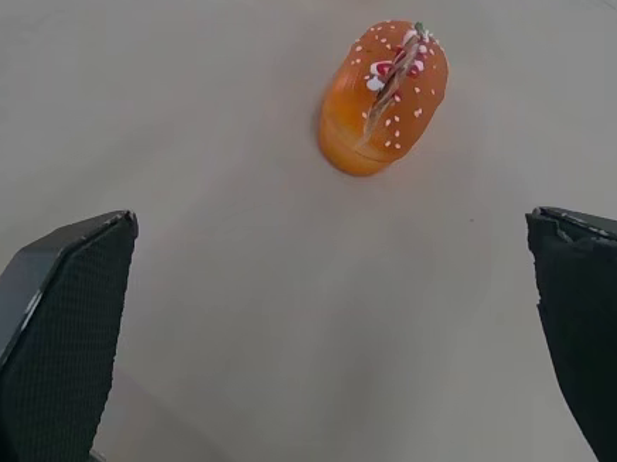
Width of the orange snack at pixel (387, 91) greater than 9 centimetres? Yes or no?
no
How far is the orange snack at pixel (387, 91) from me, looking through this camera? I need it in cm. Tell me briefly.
The z-distance from the camera to the orange snack at pixel (387, 91) is 22.6 centimetres.
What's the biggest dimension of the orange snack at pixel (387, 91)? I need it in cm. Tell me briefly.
At full length, the orange snack at pixel (387, 91) measures close to 7.2 centimetres.
